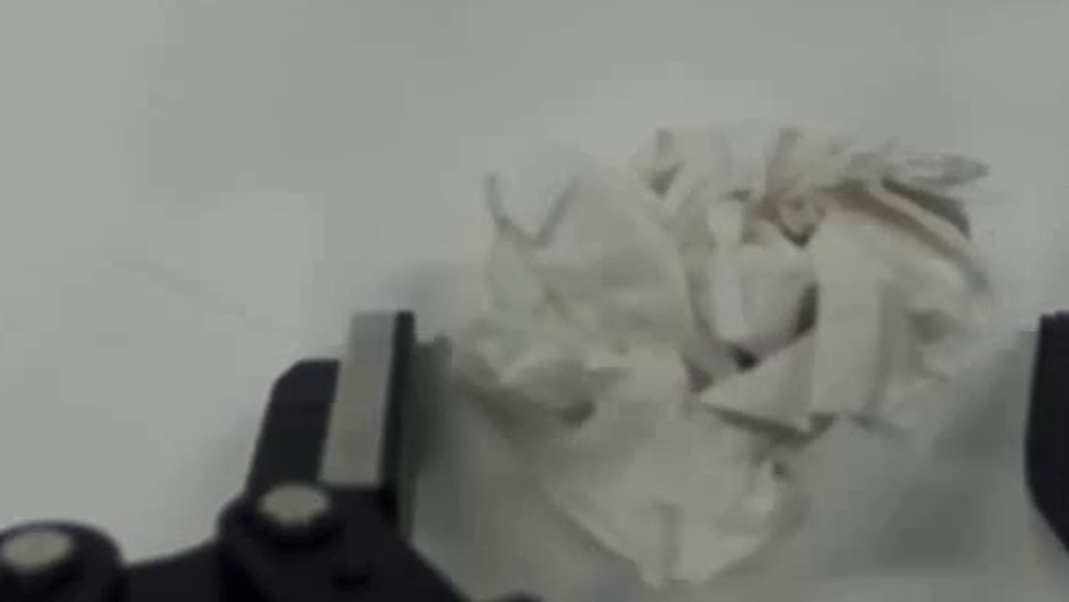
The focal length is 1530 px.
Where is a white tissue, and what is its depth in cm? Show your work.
Location: (734, 292)
Opposite edges: (460, 365), (965, 347)
Apparent span = sqrt((965 - 460)^2 + (365 - 347)^2) = 505 px
True span ≈ 4.6 cm
Depth = focal length * true span / apparent span = 1530 * 4.6 / 505 = 13.9 cm
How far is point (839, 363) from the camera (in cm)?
13.0
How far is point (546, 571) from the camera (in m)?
0.165
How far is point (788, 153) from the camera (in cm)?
14.6
